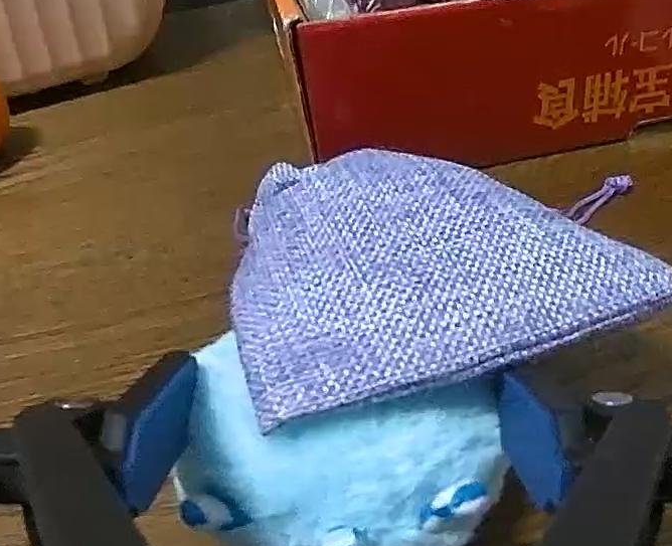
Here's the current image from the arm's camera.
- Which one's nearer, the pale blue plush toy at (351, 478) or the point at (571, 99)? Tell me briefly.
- Looks like the pale blue plush toy at (351, 478).
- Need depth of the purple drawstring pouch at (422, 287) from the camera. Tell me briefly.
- Close to 146mm.
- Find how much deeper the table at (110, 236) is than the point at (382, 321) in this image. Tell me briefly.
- Estimated 147mm.
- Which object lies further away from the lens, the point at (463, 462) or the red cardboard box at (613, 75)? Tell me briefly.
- Farther: the red cardboard box at (613, 75)
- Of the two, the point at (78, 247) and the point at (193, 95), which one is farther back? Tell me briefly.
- The point at (193, 95) is more distant.
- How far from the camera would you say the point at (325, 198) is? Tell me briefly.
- I'd estimate 175mm.
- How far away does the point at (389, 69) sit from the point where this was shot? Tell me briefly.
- About 259mm.
